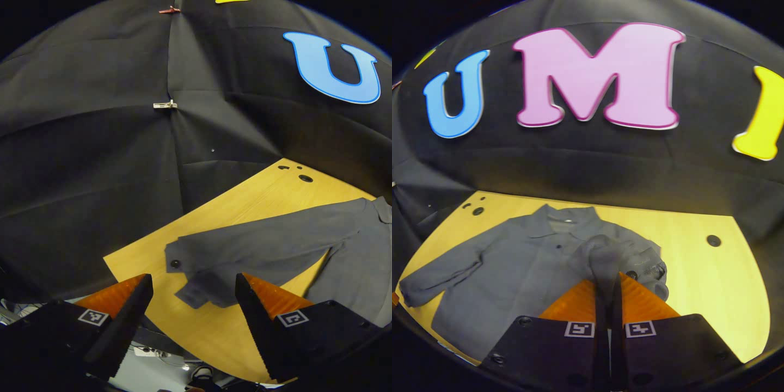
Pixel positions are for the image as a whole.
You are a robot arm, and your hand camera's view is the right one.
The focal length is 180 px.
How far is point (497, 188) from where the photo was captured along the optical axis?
0.567 metres

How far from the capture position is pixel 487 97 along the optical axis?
0.267 meters

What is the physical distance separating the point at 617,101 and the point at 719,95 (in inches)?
7.16

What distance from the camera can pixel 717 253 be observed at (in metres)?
0.300

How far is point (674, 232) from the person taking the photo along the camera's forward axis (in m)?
0.381

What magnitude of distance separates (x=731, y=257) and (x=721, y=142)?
29.4 cm

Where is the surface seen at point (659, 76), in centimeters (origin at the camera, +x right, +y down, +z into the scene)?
(10.4, -21.6, 19.5)

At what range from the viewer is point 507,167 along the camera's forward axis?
452 millimetres

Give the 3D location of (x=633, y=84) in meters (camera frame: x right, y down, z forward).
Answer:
(0.067, -0.205, 0.218)

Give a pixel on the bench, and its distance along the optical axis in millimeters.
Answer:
(723, 289), 217 millimeters

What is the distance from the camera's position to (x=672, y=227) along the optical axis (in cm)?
39.8

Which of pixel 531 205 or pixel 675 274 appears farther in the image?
pixel 531 205

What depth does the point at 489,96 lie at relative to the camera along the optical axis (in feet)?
0.867

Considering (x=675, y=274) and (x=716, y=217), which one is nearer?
(x=675, y=274)

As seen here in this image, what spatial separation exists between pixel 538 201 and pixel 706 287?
1.701ft

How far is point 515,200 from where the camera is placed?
54.8cm

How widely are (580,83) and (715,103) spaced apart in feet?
0.767

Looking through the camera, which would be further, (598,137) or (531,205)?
(531,205)
